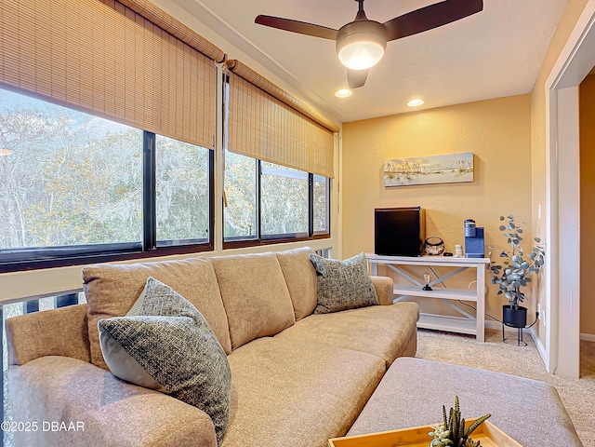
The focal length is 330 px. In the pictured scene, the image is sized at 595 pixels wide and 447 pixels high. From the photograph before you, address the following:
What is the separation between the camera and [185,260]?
173 cm

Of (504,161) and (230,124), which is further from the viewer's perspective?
(504,161)

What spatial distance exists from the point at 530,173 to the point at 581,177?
412 mm

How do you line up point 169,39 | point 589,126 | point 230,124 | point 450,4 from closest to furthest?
point 450,4 < point 169,39 < point 230,124 < point 589,126

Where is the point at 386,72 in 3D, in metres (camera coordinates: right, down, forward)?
(0.78, -1.33, 2.87)

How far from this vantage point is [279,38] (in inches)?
94.1

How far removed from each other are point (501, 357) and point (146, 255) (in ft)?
9.50

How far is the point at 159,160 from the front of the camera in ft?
6.66

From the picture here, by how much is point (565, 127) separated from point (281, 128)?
2.21 metres

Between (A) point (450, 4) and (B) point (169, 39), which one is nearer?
(A) point (450, 4)

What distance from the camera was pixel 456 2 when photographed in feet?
4.94

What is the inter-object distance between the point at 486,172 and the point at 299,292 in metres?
2.61

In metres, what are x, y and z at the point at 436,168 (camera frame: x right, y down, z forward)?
(1.60, -0.63, 3.73)

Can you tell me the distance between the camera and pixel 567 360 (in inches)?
93.0

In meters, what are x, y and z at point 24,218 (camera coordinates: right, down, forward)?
(-1.21, -0.02, 1.44)

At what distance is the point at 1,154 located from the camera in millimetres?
1368

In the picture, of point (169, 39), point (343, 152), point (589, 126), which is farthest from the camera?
point (343, 152)

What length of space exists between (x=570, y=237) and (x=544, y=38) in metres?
1.44

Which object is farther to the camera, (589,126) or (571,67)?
(589,126)

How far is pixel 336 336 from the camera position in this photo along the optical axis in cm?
187

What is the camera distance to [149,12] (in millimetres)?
1766

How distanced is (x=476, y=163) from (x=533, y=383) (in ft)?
9.15

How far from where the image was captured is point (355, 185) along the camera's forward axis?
4.24m
